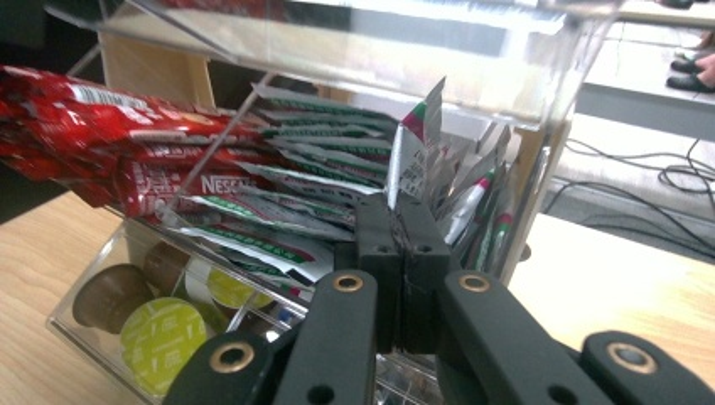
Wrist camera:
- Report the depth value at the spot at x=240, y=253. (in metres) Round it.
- Its depth is about 0.14m.
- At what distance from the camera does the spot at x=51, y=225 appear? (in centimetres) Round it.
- Its depth is about 45cm.
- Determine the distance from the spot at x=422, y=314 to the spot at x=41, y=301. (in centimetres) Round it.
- Approximately 44cm.
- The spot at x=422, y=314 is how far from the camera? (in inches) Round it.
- Depth: 3in.
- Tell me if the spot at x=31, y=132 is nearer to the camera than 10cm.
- No.
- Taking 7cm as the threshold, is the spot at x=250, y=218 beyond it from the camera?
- Yes.
